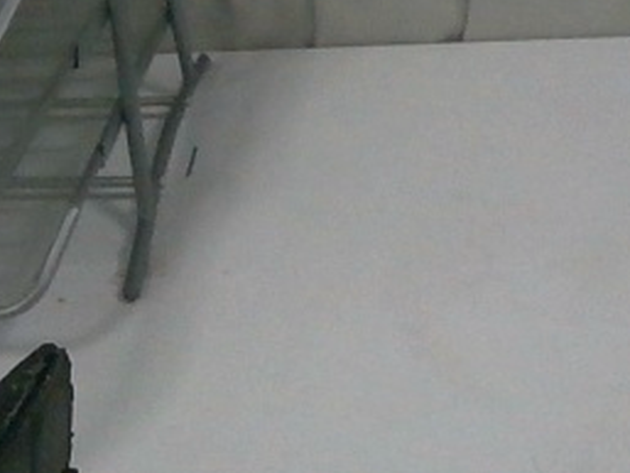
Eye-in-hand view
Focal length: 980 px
Q: Tell me the distance from the viewpoint to the point at x=626, y=388.
A: 46.1 cm
Q: Along the viewing direction, how far away is the point at x=106, y=398?
A: 47.5 cm
Q: From where this photo was taken, how far away is the point at x=236, y=42?
A: 75.3 cm
Q: How much is the distance from the point at x=175, y=15 to the point at x=258, y=153?
A: 11.5 cm
Q: Check whether the point at x=175, y=15 lies at a greater depth than the point at x=319, y=314. Answer yes or no.
A: yes
